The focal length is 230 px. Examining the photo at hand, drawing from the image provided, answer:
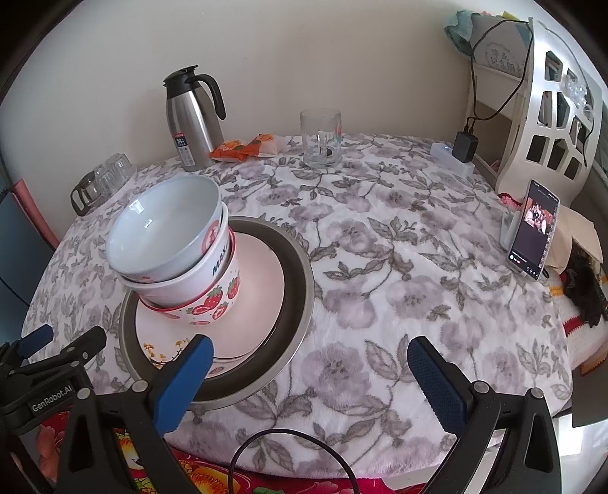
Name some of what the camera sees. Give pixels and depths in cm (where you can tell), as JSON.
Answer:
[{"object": "glass mug", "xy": [320, 138]}, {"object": "strawberry-print bowl", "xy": [217, 304], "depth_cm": 19.7}, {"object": "wide metal pan", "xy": [300, 288], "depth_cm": 21.6}, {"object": "pink-white plate", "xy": [262, 277], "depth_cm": 23.3}, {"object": "tilted white bowl", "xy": [163, 228], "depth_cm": 18.8}, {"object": "steel thermos jug", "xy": [194, 117], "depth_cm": 41.5}]

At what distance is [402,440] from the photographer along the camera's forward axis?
0.555 feet

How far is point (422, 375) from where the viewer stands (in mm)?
87

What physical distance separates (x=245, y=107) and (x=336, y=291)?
0.570 metres

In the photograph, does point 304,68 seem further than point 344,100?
No

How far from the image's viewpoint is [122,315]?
209 millimetres

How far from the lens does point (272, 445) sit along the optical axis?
0.178 m

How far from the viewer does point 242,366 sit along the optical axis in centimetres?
17.3

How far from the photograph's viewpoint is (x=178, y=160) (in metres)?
0.583

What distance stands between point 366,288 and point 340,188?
0.205 meters

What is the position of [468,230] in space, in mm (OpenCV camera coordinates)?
(264, -62, 317)

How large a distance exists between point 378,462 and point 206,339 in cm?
20.0

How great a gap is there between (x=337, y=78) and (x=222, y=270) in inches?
23.01

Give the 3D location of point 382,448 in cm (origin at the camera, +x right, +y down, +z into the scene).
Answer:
(7.1, 17.3, 16.7)

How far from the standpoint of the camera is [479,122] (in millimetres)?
456

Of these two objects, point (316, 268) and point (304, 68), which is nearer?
point (316, 268)

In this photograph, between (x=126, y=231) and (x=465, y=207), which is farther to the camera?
(x=465, y=207)

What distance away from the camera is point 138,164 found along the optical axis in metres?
0.622
